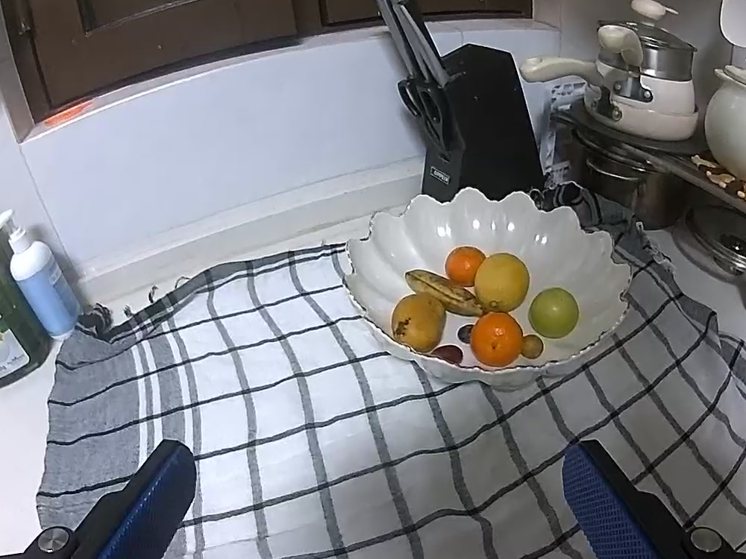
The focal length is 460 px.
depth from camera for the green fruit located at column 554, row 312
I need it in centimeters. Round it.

41 cm

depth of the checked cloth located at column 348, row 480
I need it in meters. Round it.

0.35 m

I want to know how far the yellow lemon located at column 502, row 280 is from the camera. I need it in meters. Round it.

0.44 m

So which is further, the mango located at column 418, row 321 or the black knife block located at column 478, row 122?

The black knife block

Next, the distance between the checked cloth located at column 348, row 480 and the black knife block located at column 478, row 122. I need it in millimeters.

419 mm

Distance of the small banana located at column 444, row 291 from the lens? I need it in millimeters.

458 mm

